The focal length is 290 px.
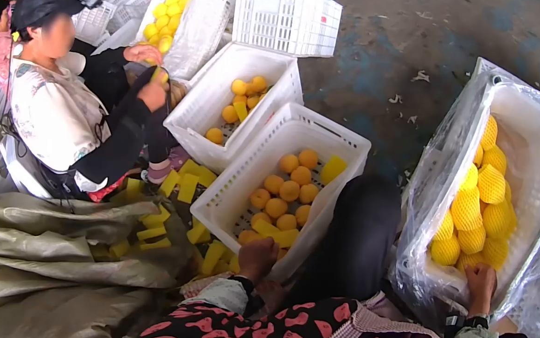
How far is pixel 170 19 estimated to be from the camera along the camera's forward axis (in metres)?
0.982

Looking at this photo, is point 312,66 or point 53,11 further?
point 312,66

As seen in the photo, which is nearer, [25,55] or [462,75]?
[25,55]

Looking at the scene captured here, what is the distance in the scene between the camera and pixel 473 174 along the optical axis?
0.545m

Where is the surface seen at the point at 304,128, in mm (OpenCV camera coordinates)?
(112, -127, 903)

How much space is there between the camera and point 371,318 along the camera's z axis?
12.65 inches

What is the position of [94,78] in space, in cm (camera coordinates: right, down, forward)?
(-105.0, -52.1, 141.6)

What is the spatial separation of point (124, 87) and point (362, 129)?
987 millimetres

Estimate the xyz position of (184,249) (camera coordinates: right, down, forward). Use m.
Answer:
(-0.277, 0.277, 0.909)

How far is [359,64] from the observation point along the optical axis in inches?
46.66

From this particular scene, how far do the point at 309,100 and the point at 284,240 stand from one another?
0.582 meters

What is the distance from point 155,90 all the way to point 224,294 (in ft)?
1.751

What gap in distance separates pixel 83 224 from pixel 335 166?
2.860ft

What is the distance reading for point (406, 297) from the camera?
1.706 feet

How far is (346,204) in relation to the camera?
0.513 m

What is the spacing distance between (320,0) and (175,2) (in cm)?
59.1

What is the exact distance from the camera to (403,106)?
40.81 inches

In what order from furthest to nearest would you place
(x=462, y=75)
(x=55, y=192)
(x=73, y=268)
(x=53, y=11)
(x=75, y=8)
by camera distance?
(x=462, y=75), (x=55, y=192), (x=73, y=268), (x=75, y=8), (x=53, y=11)

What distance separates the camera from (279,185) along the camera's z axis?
3.116 feet

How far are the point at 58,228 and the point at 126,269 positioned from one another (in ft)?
1.003

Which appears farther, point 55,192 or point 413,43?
point 413,43

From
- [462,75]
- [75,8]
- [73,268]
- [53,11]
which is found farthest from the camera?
[462,75]

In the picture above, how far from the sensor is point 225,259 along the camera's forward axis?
0.915 m
